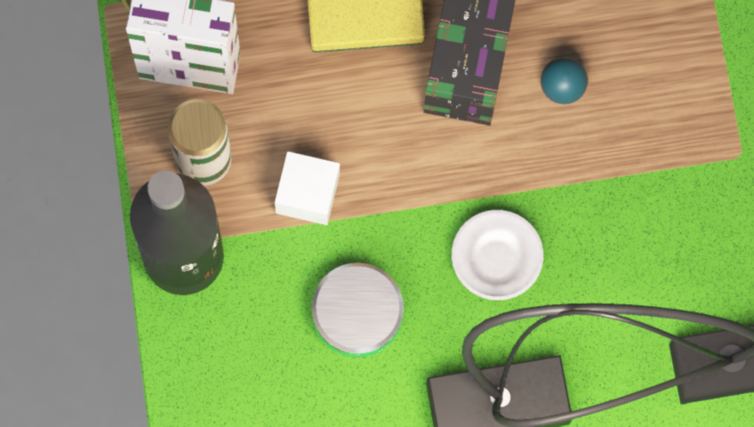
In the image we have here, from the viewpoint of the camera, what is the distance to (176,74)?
2.879 meters

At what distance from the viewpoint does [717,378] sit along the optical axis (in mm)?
2829

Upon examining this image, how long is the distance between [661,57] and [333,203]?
0.343 meters

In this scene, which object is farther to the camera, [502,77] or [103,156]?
[103,156]

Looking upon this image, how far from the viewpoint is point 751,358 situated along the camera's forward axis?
283.3cm

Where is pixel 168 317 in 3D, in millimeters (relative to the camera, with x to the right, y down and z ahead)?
(-195, 97, 2876)

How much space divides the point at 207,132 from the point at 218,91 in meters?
0.149

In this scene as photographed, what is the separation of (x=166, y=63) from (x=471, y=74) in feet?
0.926

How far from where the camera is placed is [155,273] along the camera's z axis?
9.214ft

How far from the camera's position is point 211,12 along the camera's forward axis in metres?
2.746

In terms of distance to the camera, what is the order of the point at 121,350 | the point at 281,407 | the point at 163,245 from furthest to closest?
the point at 121,350 → the point at 281,407 → the point at 163,245

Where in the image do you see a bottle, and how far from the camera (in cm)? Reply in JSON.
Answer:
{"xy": [177, 233], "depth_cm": 266.9}

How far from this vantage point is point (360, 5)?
2.913 meters

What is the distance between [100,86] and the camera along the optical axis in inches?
153.33

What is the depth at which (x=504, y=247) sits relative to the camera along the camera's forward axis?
9.479 feet

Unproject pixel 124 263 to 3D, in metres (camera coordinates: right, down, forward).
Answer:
(-0.315, 0.063, 3.849)

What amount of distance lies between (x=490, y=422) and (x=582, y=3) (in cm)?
42.3

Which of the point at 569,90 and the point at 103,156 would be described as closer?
the point at 569,90

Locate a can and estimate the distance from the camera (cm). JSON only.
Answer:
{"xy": [357, 310], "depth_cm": 284.4}
